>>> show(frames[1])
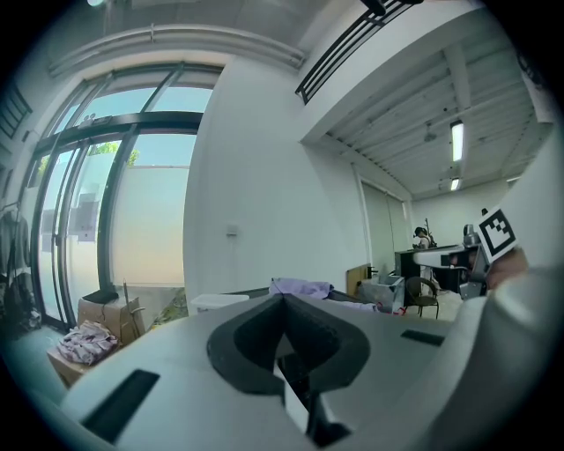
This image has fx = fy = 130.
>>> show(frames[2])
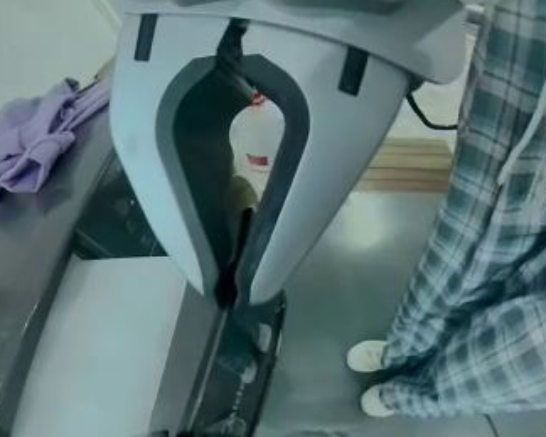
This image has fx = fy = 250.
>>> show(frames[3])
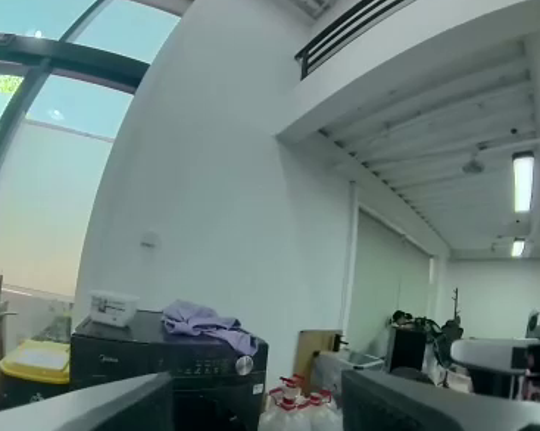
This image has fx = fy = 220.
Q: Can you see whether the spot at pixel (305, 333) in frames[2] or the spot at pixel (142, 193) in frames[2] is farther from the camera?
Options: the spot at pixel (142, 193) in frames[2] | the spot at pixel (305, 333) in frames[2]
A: the spot at pixel (305, 333) in frames[2]
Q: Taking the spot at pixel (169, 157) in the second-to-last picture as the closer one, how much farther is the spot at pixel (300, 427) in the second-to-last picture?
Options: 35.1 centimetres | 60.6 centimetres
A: 60.6 centimetres
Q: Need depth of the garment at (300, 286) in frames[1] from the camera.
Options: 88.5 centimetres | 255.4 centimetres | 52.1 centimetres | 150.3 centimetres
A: 52.1 centimetres
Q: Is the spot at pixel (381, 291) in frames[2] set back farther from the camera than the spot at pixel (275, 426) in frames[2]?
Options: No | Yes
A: Yes
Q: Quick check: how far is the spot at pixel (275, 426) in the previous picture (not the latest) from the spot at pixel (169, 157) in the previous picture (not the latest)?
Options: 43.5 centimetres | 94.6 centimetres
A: 94.6 centimetres
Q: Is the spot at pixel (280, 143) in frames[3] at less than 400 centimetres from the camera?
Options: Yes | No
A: Yes
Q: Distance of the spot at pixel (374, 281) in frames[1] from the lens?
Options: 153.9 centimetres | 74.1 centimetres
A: 153.9 centimetres
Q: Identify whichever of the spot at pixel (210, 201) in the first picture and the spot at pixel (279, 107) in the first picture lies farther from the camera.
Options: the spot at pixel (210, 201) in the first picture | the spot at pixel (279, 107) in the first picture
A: the spot at pixel (279, 107) in the first picture
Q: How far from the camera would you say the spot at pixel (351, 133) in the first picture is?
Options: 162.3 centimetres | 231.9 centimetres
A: 162.3 centimetres
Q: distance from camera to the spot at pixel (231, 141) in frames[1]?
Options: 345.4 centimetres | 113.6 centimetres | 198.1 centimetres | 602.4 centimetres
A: 113.6 centimetres
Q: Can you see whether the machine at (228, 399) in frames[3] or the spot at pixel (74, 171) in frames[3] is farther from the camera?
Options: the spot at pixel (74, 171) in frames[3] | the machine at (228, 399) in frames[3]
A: the spot at pixel (74, 171) in frames[3]
